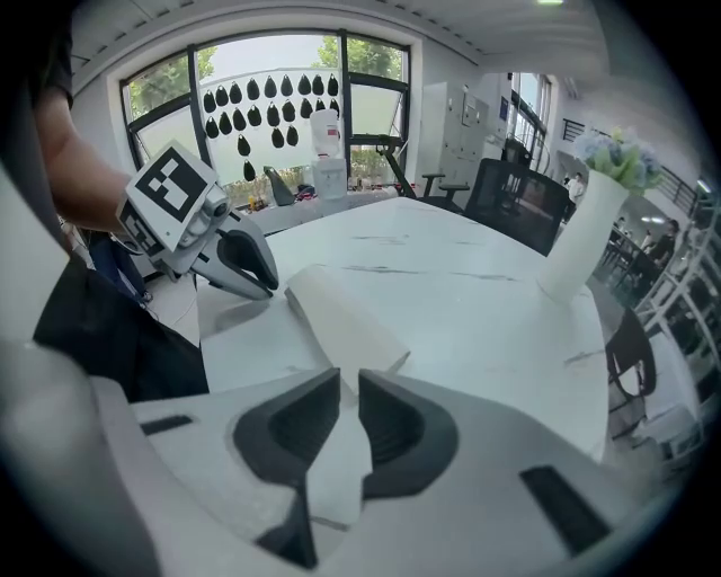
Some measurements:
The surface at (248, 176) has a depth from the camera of 169.1 cm.
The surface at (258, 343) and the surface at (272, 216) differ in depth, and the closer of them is the surface at (258, 343).
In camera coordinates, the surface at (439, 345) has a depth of 17.4 cm.
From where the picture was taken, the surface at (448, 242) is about 34.5 cm away.
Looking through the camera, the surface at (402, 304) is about 22.0 cm away.
